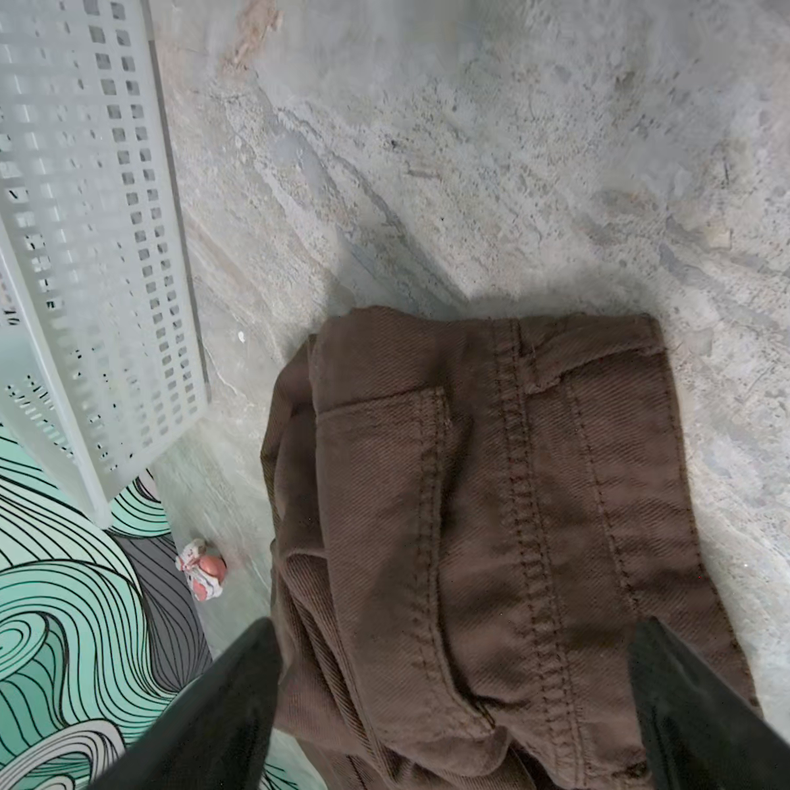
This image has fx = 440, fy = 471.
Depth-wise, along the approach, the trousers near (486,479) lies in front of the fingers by 68 millimetres.
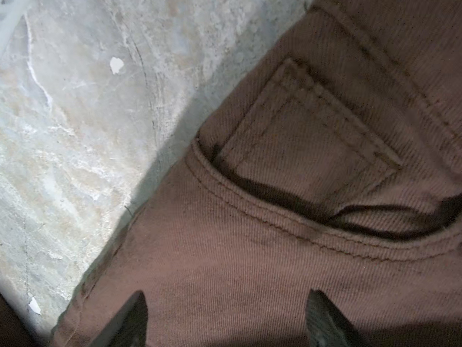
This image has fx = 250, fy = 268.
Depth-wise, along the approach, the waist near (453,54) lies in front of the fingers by 23 millimetres.
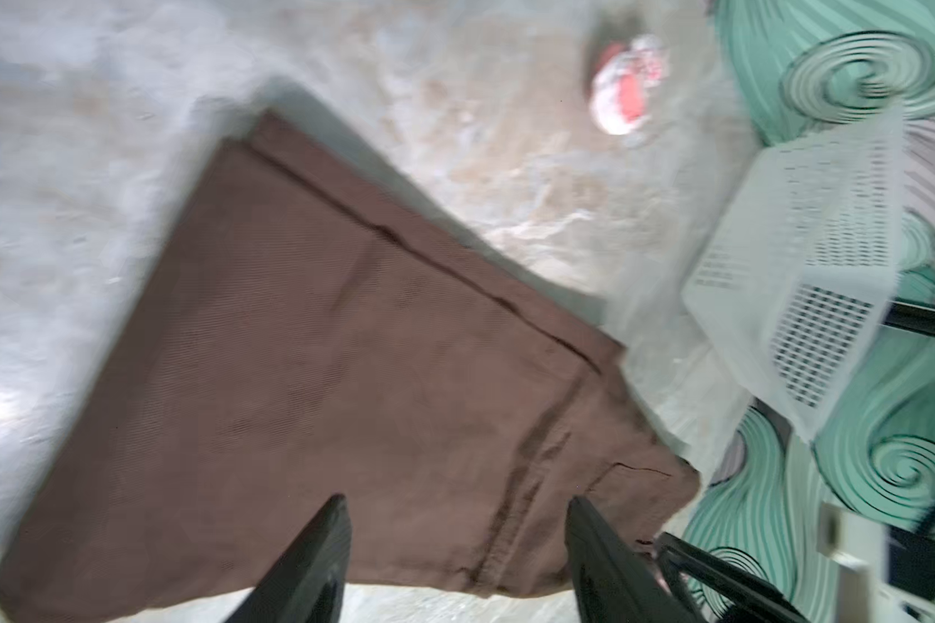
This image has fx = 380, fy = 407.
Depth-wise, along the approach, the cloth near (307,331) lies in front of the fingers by 121 millimetres.
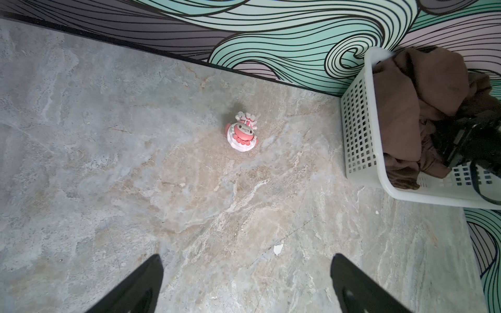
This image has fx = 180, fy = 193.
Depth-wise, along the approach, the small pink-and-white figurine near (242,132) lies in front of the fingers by 214 millimetres.
